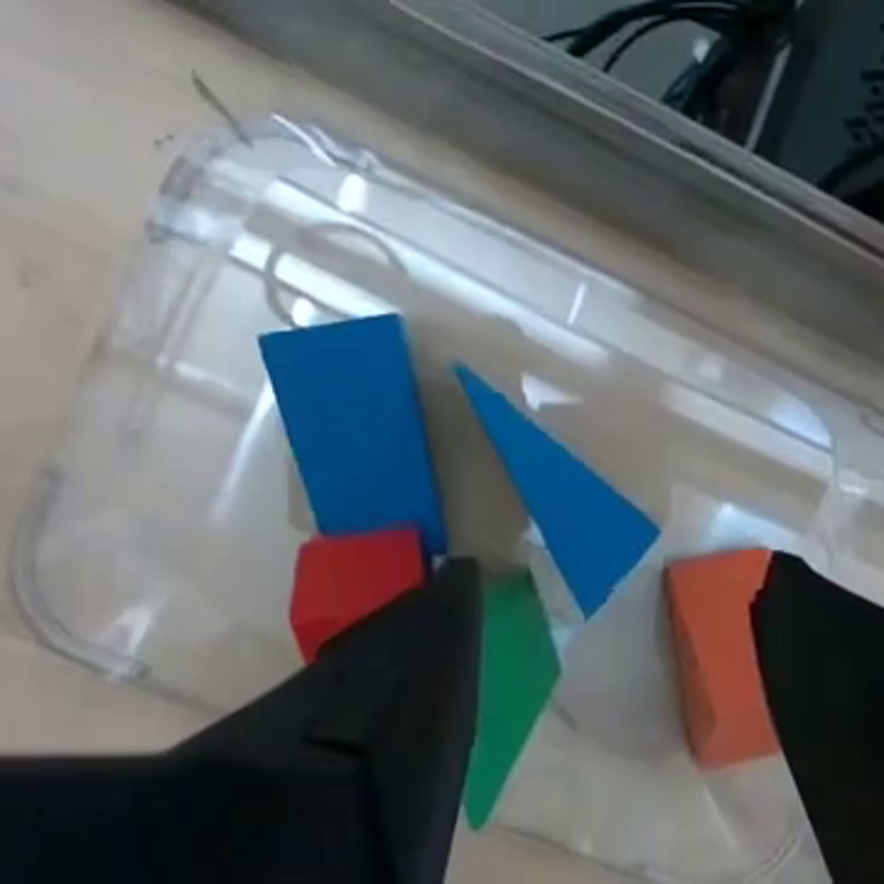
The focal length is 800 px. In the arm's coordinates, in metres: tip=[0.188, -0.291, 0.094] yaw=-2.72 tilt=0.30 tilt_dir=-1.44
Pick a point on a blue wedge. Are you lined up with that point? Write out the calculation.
Blue wedge: at (558, 504)
Going straight down, the gripper lands at: (565, 507)
Error right in the picture ≈ -0.002 m
Error up in the picture ≈ 0.001 m
Picture right, in the arm's axes = (cos(yaw), sin(yaw)) = (cos(-2.72), sin(-2.72)) = (-0.912, -0.409)
Picture up, in the arm's axes = (-sin(yaw), cos(yaw)) = (0.409, -0.912)
Move = error right × picture right + error up × picture up = -0.002 × (-0.912, -0.409) + 0.001 × (0.409, -0.912) = (0.002, 0.000) m
Goal = tip + move = (0.188, -0.291) + (0.002, 0.000) = (0.190, -0.291) m
Distance to move = √(0.002² + 0.000²) = 0.002 m
Lined up (within 0.02 m)? 0.002 < 0.02, so yes
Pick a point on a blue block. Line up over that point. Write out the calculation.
Blue block: at (349, 418)
Going straight down, the gripper lands at: (565, 507)
Error right in the picture ≈ -0.048 m
Error up in the picture ≈ 0.020 m
Picture right, in the arm's axes = (cos(yaw), sin(yaw)) = (cos(-2.72), sin(-2.72)) = (-0.912, -0.409)
Picture up, in the arm's axes = (-sin(yaw), cos(yaw)) = (0.409, -0.912)
Move = error right × picture right + error up × picture up = -0.048 × (-0.912, -0.409) + 0.020 × (0.409, -0.912) = (0.052, 0.001) m
Goal = tip + move = (0.188, -0.291) + (0.052, 0.001) = (0.240, -0.290) m
Distance to move = √(0.052² + 0.001²) = 0.052 m
Already lined up (within 0.02 m)? 0.052 ≥ 0.02, so no
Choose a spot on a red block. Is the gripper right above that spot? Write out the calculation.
Red block: at (354, 593)
Going straight down, the gripper lands at: (565, 507)
Error right in the picture ≈ -0.048 m
Error up in the picture ≈ -0.020 m
Picture right, in the arm's axes = (cos(yaw), sin(yaw)) = (cos(-2.72), sin(-2.72)) = (-0.912, -0.409)
Picture up, in the arm's axes = (-sin(yaw), cos(yaw)) = (0.409, -0.912)
Move = error right × picture right + error up × picture up = -0.048 × (-0.912, -0.409) + (-0.020) × (0.409, -0.912) = (0.036, 0.038) m
Goal = tip + move = (0.188, -0.291) + (0.036, 0.038) = (0.224, -0.253) m
Distance to move = √(0.036² + 0.038²) = 0.052 m
Lined up (within 0.02 m)? 0.052 ≥ 0.02, so no
